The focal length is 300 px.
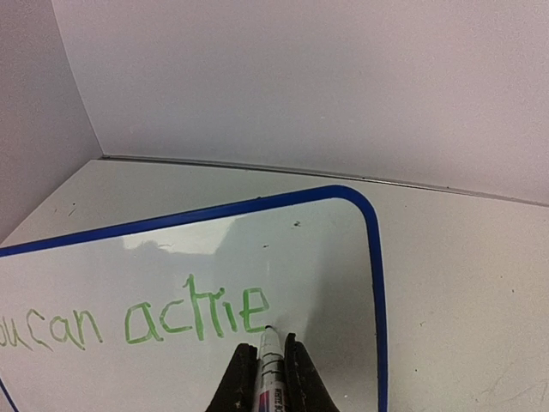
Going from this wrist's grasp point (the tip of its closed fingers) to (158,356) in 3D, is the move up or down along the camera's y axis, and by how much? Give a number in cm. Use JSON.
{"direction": "down", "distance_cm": 3.0}

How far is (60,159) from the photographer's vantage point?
0.613 metres

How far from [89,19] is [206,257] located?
660 mm

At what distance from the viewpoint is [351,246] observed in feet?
0.432

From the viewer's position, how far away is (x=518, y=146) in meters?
0.351

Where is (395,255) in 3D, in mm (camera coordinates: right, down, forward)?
(158, 61, 342)

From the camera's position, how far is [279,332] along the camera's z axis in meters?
0.135

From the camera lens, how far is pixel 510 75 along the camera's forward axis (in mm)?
296

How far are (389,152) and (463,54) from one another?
0.203 metres

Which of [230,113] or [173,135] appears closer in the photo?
[230,113]

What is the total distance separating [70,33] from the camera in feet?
1.680

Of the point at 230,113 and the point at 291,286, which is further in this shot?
the point at 230,113

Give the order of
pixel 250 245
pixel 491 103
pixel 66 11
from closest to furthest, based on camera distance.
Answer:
pixel 250 245 < pixel 491 103 < pixel 66 11

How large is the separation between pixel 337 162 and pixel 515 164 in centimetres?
32.2

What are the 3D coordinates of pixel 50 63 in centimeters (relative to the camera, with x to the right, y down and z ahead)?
(-52.7, -34.6, 52.2)

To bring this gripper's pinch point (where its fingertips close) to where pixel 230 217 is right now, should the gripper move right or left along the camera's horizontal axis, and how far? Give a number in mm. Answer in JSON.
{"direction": "left", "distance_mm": 19}

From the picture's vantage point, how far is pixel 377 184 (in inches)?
18.07

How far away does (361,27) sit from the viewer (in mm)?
352

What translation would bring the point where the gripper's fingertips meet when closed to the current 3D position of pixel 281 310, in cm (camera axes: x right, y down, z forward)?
(0.4, -0.2, 4.0)

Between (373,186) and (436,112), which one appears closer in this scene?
(436,112)

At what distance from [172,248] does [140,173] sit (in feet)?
1.709

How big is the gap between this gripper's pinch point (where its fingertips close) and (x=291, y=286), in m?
0.043

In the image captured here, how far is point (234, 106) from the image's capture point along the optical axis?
0.510m

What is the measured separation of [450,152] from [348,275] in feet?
1.310

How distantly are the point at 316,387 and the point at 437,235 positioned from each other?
0.363m

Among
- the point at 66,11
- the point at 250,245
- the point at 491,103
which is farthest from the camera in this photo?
the point at 66,11

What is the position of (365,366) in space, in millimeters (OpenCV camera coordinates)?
(52, 86, 137)
